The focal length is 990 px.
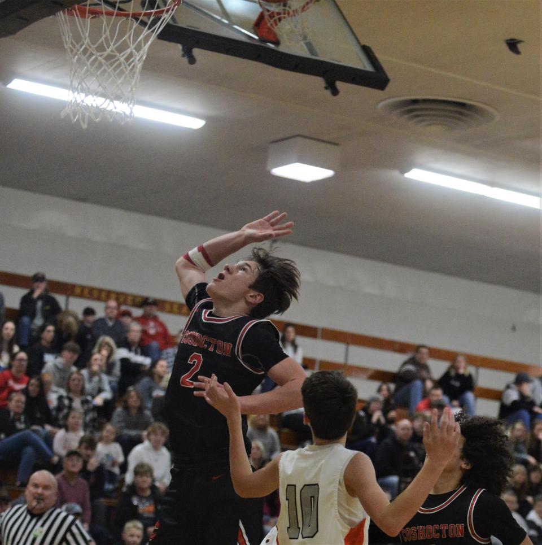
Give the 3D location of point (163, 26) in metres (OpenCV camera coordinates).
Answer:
(-0.72, -1.64, 6.57)

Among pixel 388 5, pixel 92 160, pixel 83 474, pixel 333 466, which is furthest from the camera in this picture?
pixel 92 160

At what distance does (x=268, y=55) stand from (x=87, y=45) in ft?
4.59

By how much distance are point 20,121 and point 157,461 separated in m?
4.52

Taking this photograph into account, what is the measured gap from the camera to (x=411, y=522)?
443 cm

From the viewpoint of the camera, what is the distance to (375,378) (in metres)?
19.0

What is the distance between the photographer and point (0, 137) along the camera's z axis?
13078 mm

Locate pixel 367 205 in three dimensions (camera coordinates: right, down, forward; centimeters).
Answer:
(143, -98, 1452)

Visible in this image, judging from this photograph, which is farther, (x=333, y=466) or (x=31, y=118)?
(x=31, y=118)

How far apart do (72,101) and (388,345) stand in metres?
13.2

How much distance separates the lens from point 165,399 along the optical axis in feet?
16.3

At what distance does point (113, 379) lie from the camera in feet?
45.3

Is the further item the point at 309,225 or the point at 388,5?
the point at 309,225

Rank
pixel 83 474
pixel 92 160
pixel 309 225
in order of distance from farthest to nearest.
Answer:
pixel 309 225
pixel 92 160
pixel 83 474

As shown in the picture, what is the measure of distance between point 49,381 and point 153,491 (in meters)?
2.17

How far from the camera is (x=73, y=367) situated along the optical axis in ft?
43.8

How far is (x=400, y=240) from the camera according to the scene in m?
16.9

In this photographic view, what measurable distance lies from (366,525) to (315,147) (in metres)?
8.16

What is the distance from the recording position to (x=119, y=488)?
1192 cm

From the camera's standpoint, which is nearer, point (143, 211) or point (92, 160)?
point (92, 160)

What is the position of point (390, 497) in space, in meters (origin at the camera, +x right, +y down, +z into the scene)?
(1.56, 2.94, 12.91)

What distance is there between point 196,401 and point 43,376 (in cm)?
794

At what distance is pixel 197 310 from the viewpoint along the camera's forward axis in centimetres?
513
